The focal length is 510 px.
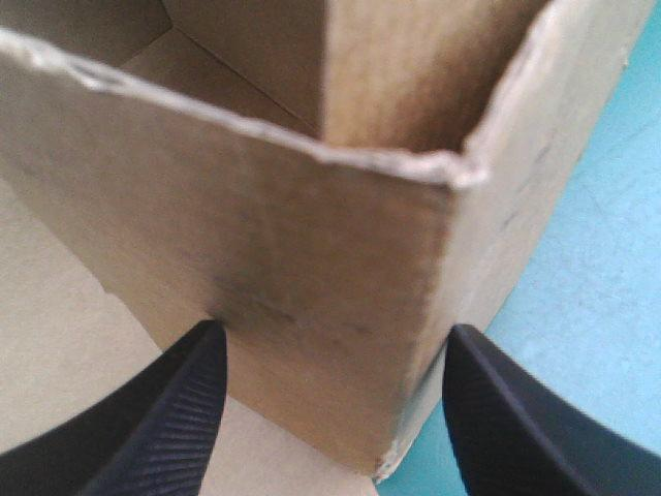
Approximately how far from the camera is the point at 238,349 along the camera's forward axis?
13.8 centimetres

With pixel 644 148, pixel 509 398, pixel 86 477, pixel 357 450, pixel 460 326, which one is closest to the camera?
pixel 86 477

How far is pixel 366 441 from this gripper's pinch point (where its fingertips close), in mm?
39

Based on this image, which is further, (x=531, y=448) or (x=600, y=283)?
(x=600, y=283)

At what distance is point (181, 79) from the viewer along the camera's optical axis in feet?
0.926

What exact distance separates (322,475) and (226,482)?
4.0 cm

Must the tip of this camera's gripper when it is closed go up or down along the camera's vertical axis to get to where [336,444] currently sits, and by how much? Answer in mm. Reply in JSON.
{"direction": "down", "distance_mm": 43}

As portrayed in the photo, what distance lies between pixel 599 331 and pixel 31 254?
11.10 inches

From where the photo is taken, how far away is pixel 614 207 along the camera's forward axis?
0.801 ft

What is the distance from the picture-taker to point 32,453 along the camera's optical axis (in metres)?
0.067

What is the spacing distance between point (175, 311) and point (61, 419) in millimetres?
136

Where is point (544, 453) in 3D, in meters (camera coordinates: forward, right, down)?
(0.071, 0.030, 0.031)

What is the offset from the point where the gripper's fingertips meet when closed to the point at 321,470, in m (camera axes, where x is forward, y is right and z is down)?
(0.087, -0.004, 0.068)

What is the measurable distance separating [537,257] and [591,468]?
0.603ft

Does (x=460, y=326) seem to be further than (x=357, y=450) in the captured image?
No

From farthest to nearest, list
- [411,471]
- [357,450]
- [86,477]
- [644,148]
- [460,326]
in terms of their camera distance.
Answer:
1. [644,148]
2. [411,471]
3. [357,450]
4. [460,326]
5. [86,477]

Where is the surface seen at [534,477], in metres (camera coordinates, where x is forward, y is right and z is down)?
(0.073, 0.029, 0.036)

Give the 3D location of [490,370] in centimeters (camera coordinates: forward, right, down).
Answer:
(9.5, 3.0, 2.7)

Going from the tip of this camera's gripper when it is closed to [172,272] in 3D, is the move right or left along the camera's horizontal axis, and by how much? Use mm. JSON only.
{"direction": "left", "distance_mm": 37}

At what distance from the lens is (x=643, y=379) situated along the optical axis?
0.209 metres

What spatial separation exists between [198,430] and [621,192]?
0.746ft

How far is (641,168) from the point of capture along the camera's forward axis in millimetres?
251

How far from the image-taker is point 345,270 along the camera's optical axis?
73 mm

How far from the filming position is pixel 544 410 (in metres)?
0.083

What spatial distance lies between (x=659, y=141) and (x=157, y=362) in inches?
10.33

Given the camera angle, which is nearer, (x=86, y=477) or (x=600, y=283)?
(x=86, y=477)

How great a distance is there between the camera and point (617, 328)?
22.0 cm
